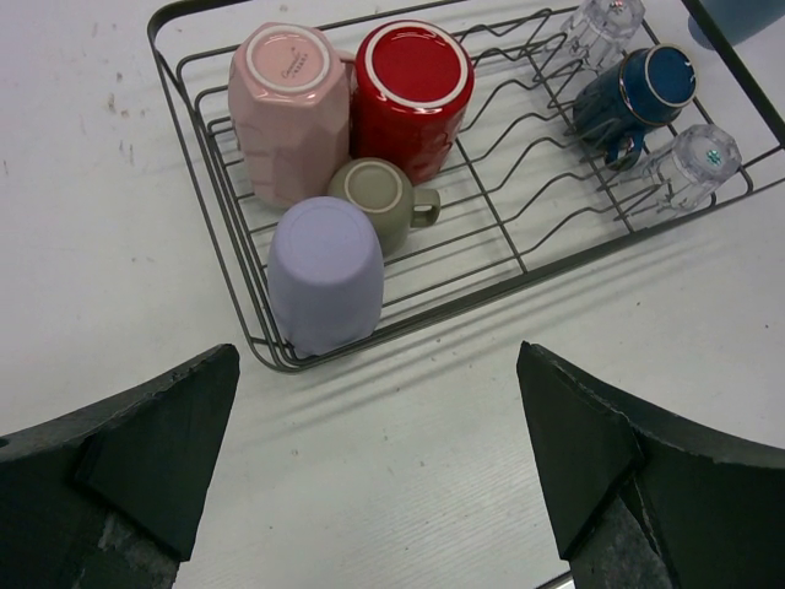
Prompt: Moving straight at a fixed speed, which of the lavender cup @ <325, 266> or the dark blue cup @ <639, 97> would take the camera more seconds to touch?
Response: the dark blue cup

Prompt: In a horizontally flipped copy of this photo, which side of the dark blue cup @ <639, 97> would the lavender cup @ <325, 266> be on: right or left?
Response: right

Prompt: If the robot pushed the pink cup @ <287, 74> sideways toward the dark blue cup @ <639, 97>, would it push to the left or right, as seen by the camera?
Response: right

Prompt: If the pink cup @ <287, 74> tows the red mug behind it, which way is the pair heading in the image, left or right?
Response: left

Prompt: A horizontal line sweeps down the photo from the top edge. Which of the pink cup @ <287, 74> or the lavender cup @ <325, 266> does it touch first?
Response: the pink cup

